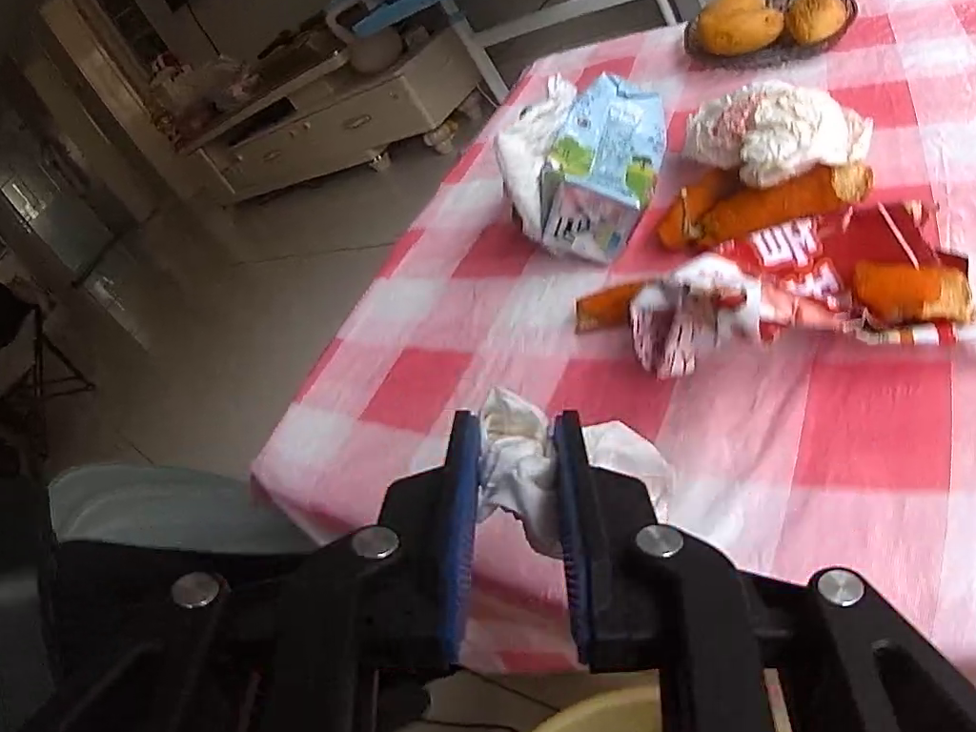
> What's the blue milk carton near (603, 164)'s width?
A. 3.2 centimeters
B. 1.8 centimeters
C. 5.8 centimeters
C
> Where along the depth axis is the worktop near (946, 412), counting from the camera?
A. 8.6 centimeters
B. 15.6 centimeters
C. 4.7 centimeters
B
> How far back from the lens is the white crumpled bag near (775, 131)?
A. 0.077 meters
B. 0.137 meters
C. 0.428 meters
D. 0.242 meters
D
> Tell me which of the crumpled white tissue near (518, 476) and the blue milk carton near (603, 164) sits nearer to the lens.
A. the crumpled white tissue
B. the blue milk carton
A
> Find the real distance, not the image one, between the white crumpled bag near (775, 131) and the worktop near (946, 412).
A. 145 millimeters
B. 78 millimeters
A
